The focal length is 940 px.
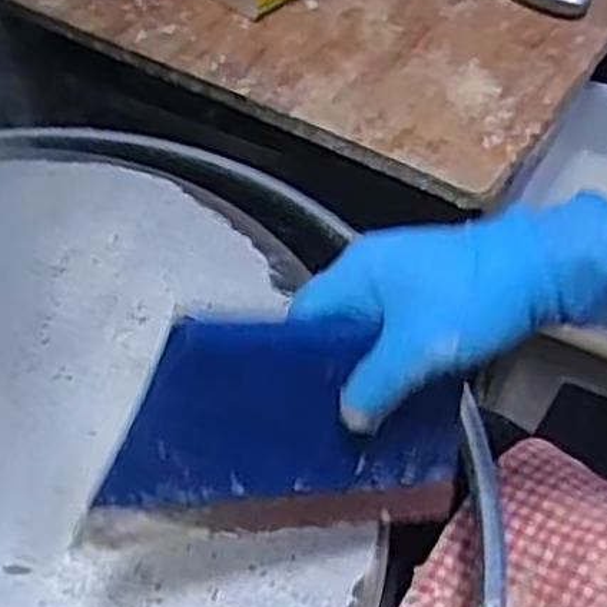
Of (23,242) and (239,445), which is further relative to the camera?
(23,242)

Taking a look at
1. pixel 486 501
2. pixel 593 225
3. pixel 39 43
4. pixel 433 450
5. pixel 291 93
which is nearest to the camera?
pixel 593 225

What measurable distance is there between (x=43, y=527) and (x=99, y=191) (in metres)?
0.274

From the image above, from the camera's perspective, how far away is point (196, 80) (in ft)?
2.730

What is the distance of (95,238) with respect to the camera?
0.682 metres

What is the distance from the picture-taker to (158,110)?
110.7cm

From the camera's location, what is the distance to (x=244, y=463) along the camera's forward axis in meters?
0.431

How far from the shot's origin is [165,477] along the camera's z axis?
1.372 ft

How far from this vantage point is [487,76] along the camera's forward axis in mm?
810

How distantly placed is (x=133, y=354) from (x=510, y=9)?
498 millimetres

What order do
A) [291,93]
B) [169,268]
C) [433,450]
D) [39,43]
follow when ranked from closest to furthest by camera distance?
[433,450] < [169,268] < [291,93] < [39,43]

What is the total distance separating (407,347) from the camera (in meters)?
0.403

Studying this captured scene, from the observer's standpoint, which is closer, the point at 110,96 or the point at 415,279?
the point at 415,279

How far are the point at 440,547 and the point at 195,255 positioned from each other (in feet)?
0.861

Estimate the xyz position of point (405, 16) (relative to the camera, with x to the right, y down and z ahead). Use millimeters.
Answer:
(96, -271, 883)

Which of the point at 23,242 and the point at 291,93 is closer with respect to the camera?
the point at 23,242

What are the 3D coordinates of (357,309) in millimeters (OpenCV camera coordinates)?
(23, 3, 410)

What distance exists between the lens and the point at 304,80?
32.12 inches

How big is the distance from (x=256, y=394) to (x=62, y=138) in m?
0.448

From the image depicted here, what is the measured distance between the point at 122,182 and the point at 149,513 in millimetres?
353

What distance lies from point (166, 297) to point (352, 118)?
25.1cm

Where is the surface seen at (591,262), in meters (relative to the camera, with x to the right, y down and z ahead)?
(0.117, -0.017, 0.389)

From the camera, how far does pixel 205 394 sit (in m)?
0.399
